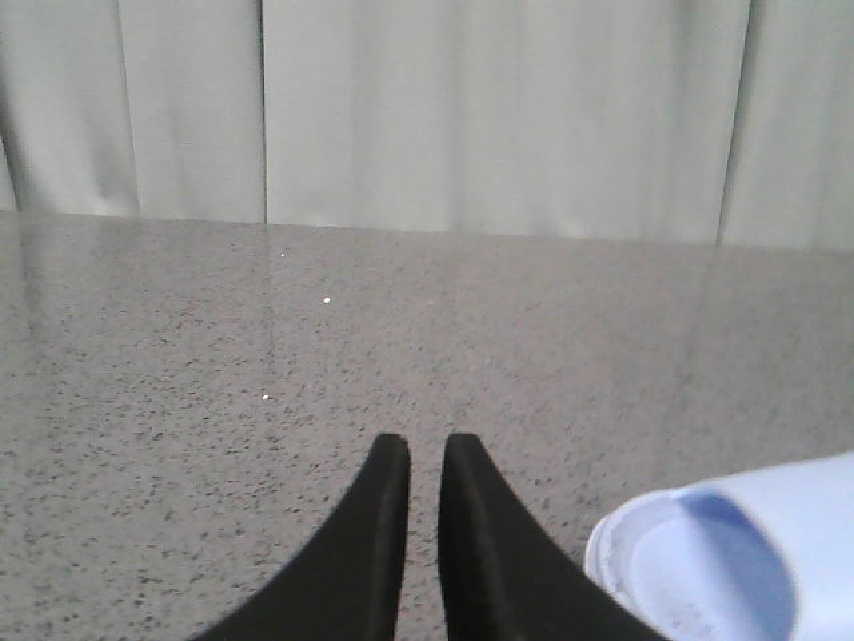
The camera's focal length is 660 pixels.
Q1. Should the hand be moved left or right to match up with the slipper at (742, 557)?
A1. right

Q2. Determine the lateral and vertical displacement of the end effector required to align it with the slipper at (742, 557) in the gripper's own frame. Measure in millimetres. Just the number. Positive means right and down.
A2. (101, 81)

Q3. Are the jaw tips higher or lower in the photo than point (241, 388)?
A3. lower

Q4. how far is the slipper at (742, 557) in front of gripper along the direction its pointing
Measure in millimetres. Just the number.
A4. 69

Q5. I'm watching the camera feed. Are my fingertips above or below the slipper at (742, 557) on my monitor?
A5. above

